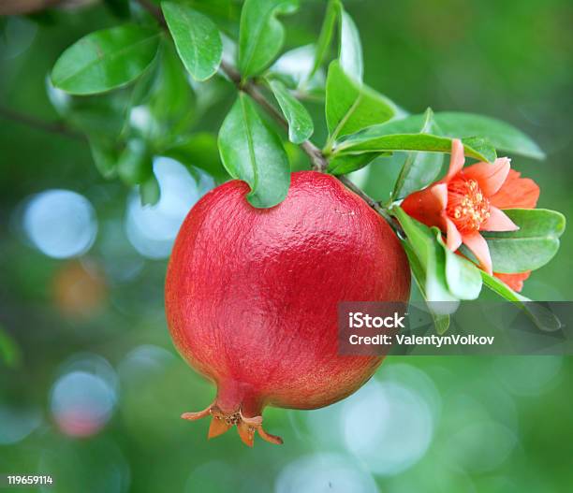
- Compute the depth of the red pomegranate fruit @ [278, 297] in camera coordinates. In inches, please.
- Around 11.9 inches.
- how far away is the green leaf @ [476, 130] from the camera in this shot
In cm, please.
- It's 40.5 centimeters away.
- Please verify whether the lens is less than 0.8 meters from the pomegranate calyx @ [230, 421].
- yes
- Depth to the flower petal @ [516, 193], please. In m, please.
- Estimated at 0.328 meters.
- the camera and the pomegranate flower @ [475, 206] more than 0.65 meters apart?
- no
